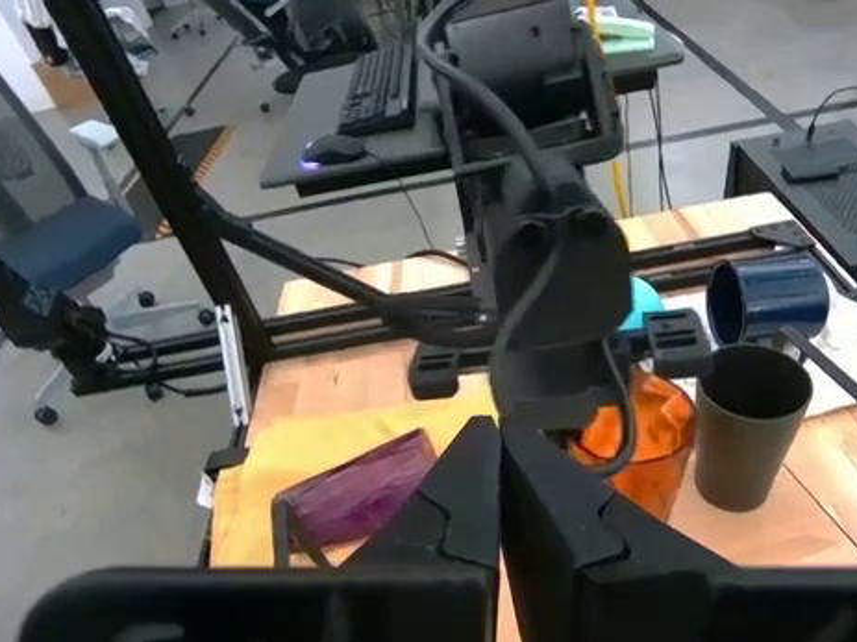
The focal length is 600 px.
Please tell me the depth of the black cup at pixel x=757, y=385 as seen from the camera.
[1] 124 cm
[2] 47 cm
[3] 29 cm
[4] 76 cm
[2] 47 cm
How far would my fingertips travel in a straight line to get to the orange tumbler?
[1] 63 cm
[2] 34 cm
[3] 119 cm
[2] 34 cm
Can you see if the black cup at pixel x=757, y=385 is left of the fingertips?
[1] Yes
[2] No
[2] No
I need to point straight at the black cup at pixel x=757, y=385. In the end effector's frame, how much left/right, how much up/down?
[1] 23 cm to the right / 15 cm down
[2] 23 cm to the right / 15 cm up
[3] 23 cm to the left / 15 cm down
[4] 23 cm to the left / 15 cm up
[1] 23 cm to the right / 15 cm down
